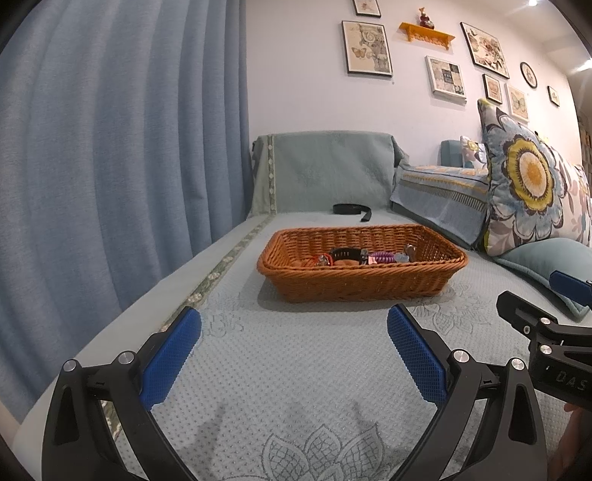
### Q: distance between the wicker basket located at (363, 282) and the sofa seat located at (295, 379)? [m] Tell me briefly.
Close to 0.147 m.

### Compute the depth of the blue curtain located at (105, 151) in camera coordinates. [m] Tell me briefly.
It's roughly 0.344 m from the lens.

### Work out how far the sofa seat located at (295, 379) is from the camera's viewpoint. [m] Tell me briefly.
The camera is 0.182 m from the sofa seat located at (295, 379).

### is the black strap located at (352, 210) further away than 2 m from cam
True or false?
False

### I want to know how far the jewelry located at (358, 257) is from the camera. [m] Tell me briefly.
Roughly 0.332 m from the viewpoint.

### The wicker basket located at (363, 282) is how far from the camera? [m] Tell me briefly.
About 0.278 m from the camera.

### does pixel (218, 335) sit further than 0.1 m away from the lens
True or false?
True

